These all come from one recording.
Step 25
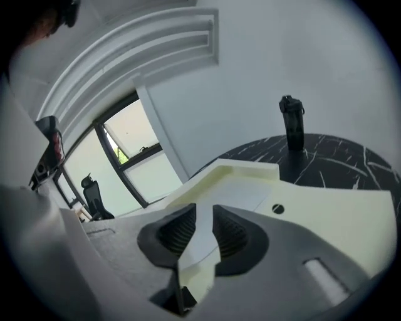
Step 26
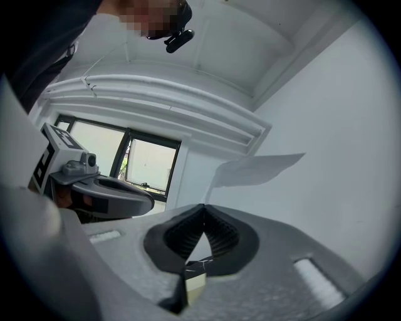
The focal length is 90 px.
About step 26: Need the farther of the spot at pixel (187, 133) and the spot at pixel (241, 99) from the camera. The spot at pixel (241, 99) is the farther one.
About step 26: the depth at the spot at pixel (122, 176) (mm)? Somewhere near 1343mm.
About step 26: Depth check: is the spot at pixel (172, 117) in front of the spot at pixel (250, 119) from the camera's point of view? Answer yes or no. No.
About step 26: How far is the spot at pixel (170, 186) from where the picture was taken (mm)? Looks like 1084mm.
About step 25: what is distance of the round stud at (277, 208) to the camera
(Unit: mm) 166mm.
